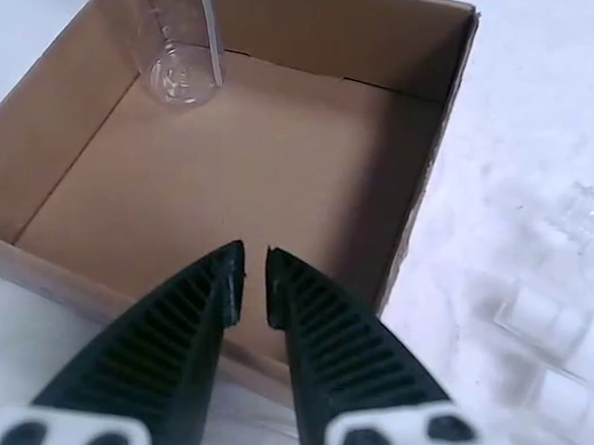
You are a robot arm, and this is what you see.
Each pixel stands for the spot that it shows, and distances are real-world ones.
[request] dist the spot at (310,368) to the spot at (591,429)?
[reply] Somewhere around 12.7 cm.
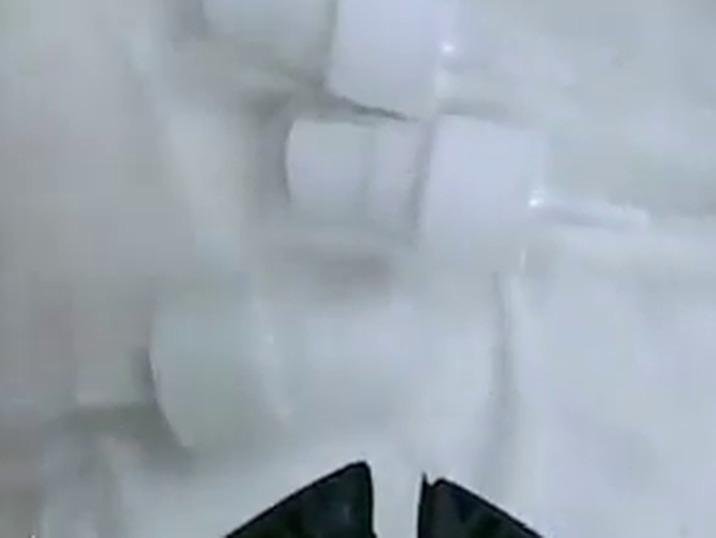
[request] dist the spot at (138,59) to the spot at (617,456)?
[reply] Somewhere around 11.0 cm.
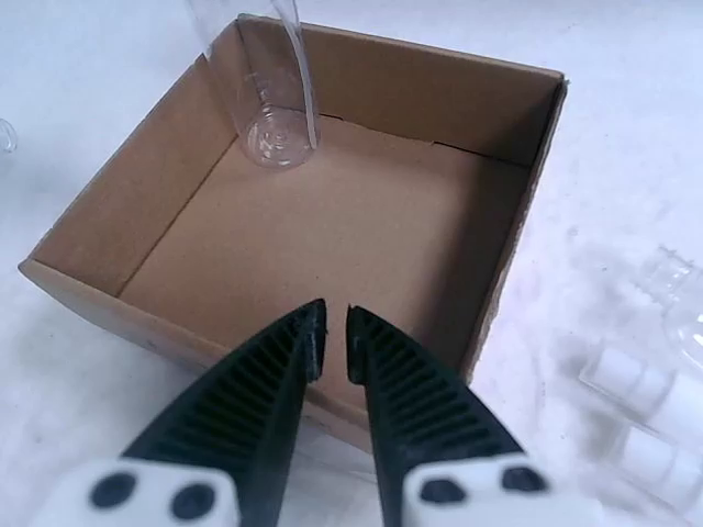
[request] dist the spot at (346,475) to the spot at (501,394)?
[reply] Somewhere around 6.7 cm.
